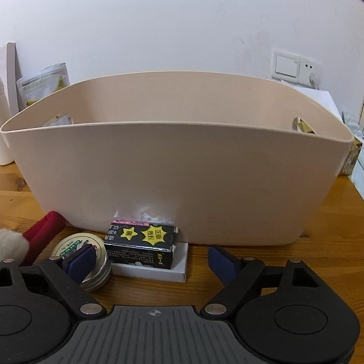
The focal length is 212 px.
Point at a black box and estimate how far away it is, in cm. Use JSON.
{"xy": [142, 244], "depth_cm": 14.0}
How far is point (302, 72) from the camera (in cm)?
39.9
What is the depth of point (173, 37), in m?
0.420
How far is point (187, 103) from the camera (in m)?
0.267
